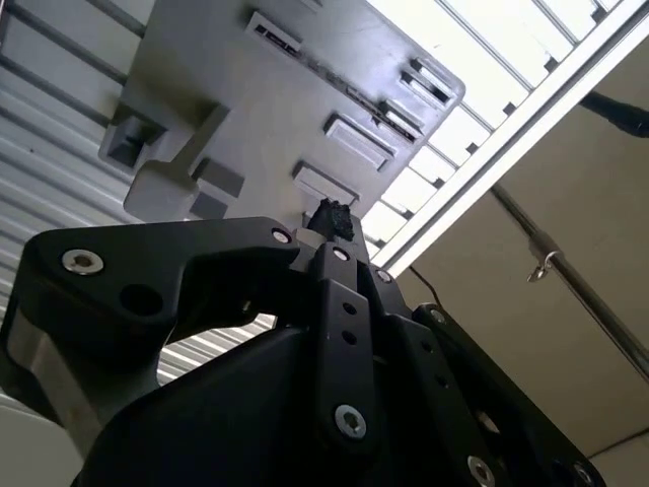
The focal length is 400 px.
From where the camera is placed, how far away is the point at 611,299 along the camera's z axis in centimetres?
152.7

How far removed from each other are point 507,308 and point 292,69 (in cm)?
149.2

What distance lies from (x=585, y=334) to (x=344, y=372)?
1934 millimetres

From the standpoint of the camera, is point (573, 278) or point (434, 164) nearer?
point (434, 164)

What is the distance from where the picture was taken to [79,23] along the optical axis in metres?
0.279

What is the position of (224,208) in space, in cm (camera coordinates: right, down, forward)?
(-8.6, -3.0, 34.9)

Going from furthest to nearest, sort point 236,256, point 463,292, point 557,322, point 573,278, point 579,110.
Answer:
1. point 557,322
2. point 463,292
3. point 579,110
4. point 573,278
5. point 236,256

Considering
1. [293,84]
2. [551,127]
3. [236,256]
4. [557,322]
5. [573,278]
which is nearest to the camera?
[236,256]

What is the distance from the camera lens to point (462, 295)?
1482 mm

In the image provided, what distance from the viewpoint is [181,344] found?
459 millimetres

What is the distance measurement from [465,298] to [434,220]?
1216 millimetres

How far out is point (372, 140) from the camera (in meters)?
0.317

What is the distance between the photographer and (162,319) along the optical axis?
0.068 metres

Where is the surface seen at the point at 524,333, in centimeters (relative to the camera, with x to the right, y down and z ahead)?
(81.9, 36.8, 162.1)

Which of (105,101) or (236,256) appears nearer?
(236,256)

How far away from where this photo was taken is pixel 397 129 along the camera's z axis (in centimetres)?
31.4

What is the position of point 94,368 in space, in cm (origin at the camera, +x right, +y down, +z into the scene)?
(-3.8, 2.1, 6.6)

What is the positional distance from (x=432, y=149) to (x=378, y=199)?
0.063m

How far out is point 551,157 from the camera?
3.860 ft

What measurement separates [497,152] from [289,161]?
0.582ft

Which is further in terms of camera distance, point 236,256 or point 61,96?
point 61,96

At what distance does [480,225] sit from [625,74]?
0.545 m

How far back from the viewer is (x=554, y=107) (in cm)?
31.5
